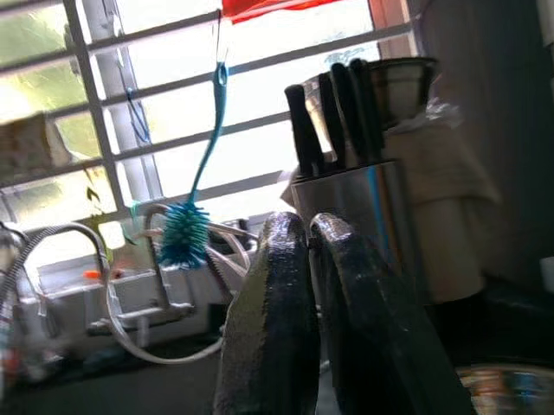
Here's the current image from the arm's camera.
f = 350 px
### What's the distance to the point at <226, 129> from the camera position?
About 63.6cm

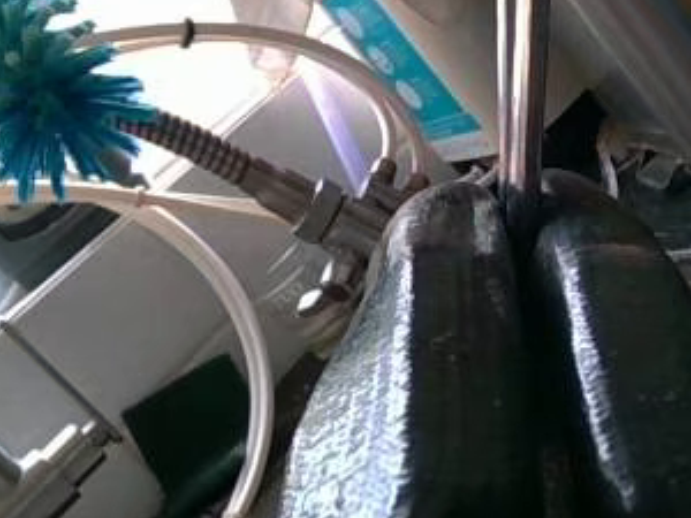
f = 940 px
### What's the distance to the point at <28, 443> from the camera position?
About 45.9cm

